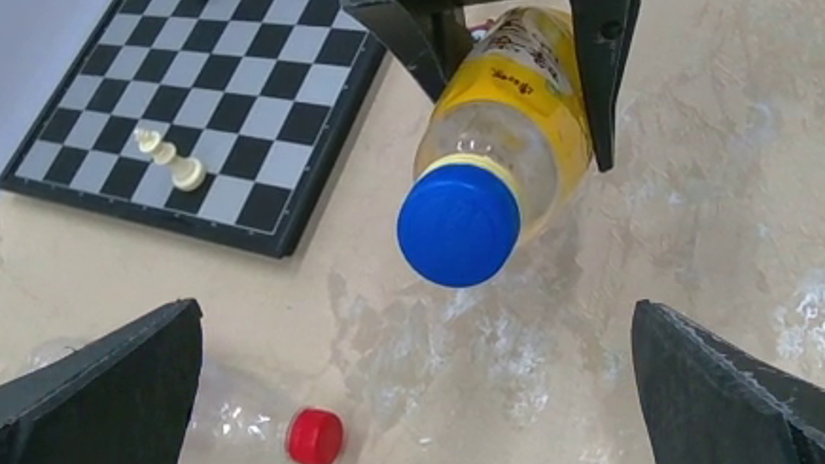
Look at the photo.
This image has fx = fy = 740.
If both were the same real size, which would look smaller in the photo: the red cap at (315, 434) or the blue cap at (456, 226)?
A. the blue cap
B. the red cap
B
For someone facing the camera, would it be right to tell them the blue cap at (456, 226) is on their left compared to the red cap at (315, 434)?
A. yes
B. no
A
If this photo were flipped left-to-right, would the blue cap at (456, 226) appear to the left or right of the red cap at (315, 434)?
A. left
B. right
A
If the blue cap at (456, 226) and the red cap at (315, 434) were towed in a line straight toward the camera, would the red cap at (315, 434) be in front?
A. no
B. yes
A
